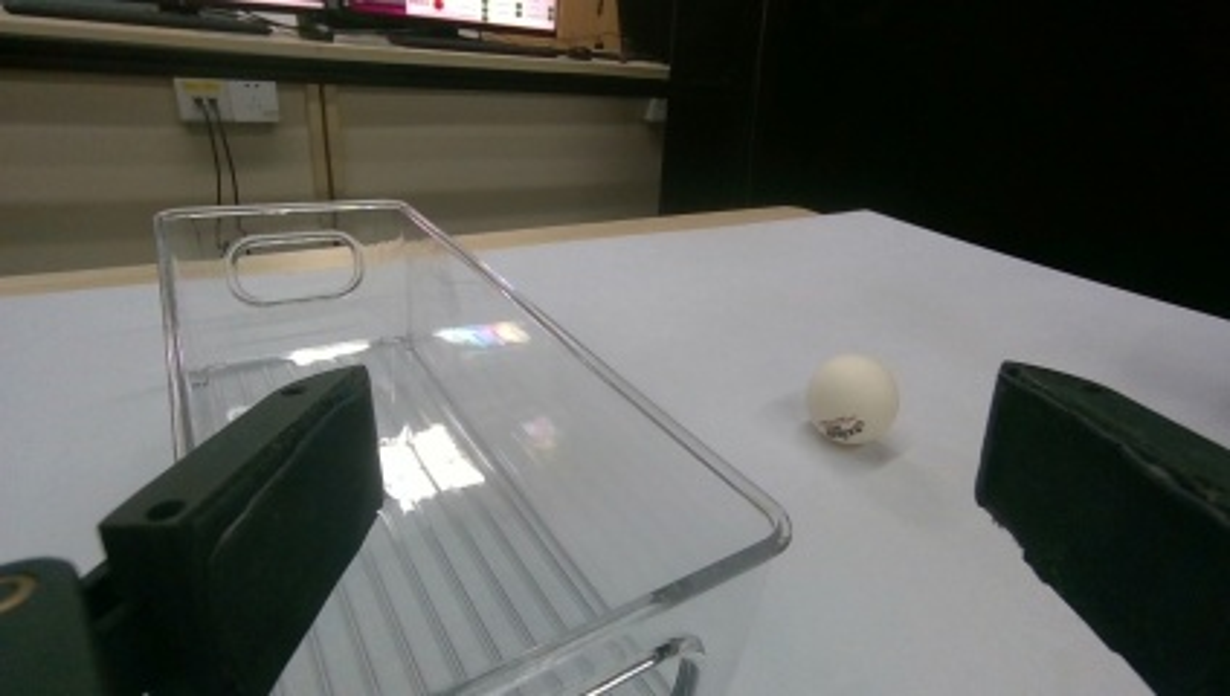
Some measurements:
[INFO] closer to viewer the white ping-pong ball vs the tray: The tray
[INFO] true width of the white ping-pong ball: 37 millimeters
